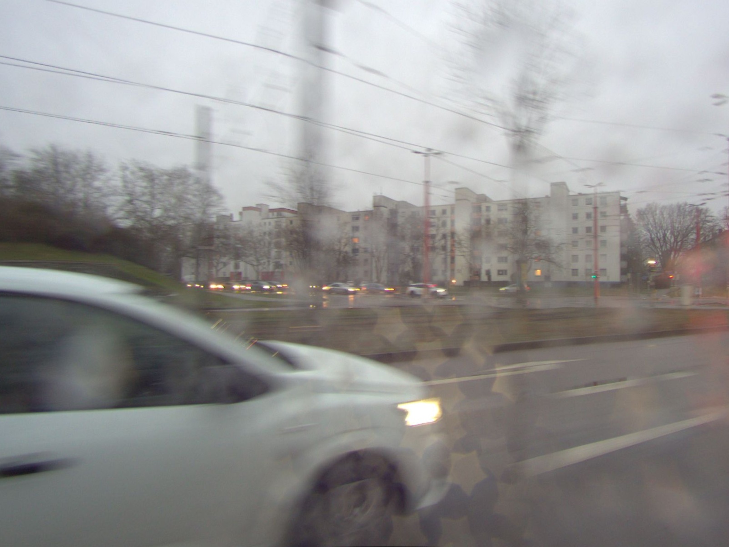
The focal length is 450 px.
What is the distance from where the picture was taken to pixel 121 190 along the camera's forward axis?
69.6 m

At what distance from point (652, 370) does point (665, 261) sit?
63.3 metres

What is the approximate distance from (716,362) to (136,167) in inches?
3066

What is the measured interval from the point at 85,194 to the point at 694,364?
6815 cm

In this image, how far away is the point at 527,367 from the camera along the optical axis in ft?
24.2

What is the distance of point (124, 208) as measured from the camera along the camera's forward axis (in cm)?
7148

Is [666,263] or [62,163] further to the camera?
[62,163]

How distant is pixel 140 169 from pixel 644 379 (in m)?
81.9

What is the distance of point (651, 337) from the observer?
11.2 metres

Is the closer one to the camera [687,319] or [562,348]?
[562,348]

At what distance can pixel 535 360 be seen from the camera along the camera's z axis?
7861 mm

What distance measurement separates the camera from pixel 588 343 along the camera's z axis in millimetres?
10270

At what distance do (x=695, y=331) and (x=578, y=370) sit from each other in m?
7.80

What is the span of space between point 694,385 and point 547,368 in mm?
2028

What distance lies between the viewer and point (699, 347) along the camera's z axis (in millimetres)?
9424

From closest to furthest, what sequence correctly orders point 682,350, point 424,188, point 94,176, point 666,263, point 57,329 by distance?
point 57,329 → point 682,350 → point 424,188 → point 666,263 → point 94,176

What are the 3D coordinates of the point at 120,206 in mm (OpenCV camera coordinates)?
(-37094, -9780, 70864)

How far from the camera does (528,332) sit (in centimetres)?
1052

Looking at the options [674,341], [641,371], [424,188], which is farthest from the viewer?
[424,188]

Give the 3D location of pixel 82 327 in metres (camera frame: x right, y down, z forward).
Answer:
(-1.68, 0.31, 2.77)

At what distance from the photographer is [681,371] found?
7052 mm

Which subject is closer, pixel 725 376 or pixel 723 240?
pixel 725 376

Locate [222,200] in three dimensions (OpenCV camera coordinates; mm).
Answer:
(-14018, -6948, 45372)
